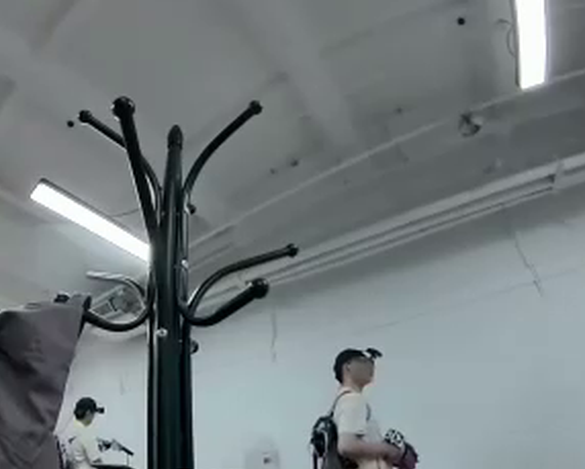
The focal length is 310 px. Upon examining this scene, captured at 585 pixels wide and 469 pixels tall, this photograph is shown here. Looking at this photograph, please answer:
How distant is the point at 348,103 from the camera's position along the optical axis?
304.8cm

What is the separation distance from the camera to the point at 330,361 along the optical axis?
285.8cm

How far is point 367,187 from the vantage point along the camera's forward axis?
3508 mm

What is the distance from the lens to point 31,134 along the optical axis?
233.3 centimetres

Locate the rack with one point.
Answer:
(170, 320)

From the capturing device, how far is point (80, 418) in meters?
2.043

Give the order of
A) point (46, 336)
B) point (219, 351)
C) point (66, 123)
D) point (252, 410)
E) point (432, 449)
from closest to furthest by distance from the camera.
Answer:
point (46, 336)
point (432, 449)
point (66, 123)
point (252, 410)
point (219, 351)

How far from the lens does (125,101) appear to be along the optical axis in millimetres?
275

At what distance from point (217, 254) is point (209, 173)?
39.24 inches

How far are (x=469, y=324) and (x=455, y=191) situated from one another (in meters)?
1.264

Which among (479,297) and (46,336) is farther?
(479,297)

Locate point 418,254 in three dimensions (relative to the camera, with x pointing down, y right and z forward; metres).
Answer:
(0.168, 1.247, 3.088)

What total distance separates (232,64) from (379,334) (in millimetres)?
2701

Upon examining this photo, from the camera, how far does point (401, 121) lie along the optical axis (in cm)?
328.9

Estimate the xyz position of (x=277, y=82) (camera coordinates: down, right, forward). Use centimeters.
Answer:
(-135.3, -10.0, 277.6)

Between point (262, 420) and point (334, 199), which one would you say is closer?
point (262, 420)

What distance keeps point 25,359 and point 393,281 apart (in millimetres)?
3138

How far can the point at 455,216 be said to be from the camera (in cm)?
273.2
